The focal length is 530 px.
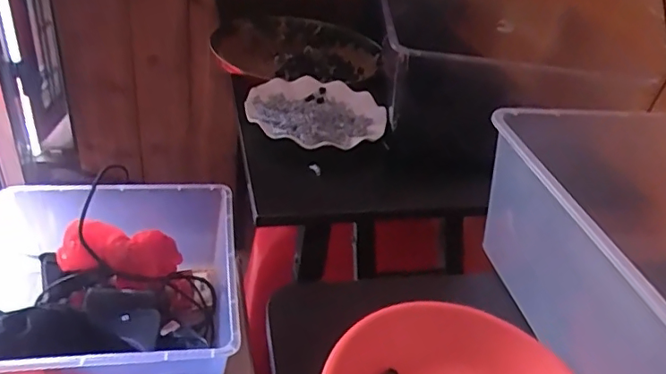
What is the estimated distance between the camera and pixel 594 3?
31.21 inches

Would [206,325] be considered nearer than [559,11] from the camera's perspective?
Yes

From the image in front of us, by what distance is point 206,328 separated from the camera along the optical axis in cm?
69.0

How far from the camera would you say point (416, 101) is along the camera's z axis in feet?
2.11

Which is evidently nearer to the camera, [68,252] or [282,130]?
[282,130]

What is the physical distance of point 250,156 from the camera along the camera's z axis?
640 millimetres

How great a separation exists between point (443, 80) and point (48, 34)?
1.42 m

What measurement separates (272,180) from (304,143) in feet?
0.19

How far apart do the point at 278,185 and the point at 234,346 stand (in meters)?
0.19

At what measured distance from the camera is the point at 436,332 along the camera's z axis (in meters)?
0.43

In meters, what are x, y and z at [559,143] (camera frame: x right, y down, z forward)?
(0.263, -0.051, 0.616)

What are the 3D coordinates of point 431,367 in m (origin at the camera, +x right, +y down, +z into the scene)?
(0.078, 0.142, 0.416)

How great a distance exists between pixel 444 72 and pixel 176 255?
44.8cm

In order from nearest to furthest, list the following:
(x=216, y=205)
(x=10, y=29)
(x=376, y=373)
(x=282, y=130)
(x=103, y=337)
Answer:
1. (x=376, y=373)
2. (x=103, y=337)
3. (x=282, y=130)
4. (x=216, y=205)
5. (x=10, y=29)

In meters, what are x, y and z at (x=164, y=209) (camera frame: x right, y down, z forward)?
(-0.245, 0.033, 0.768)

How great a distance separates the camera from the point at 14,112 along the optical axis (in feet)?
5.32

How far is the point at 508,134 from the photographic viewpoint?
1.528 feet

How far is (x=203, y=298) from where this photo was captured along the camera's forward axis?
2.511 feet

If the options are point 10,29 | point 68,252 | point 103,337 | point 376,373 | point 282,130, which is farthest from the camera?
point 10,29

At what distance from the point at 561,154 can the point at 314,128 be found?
294 mm

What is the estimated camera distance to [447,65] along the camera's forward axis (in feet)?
2.05

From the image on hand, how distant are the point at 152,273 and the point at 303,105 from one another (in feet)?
1.04

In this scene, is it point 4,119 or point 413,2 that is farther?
point 4,119
